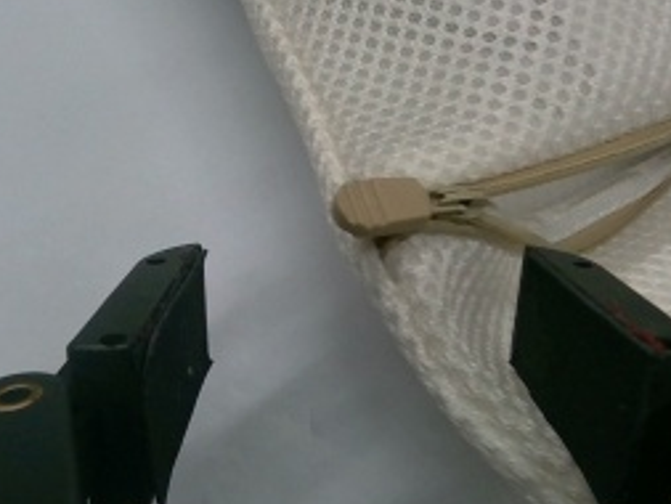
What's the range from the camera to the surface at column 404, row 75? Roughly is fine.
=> roughly 16 cm
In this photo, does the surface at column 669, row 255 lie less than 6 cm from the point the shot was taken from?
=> nope
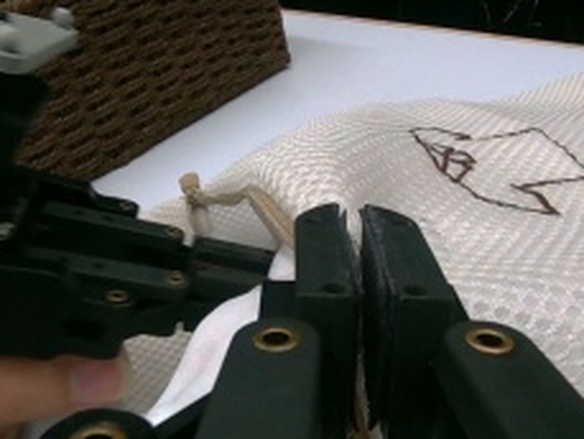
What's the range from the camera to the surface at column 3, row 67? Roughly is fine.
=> roughly 14 cm
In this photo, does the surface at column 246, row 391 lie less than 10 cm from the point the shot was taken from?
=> yep
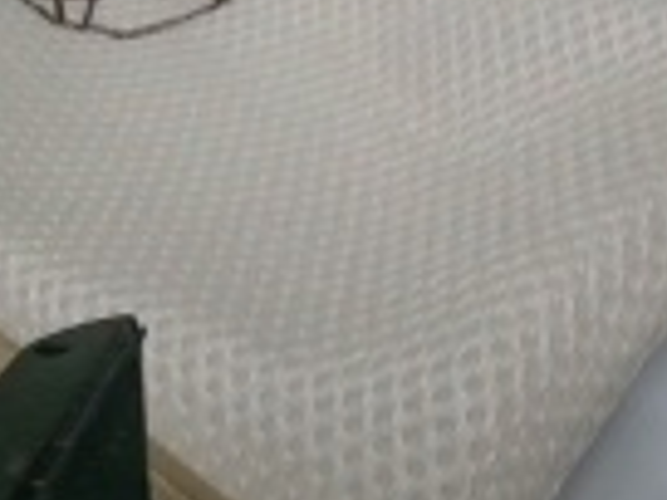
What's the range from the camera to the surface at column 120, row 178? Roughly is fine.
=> roughly 19 cm
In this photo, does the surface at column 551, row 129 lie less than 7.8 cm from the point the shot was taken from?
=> nope
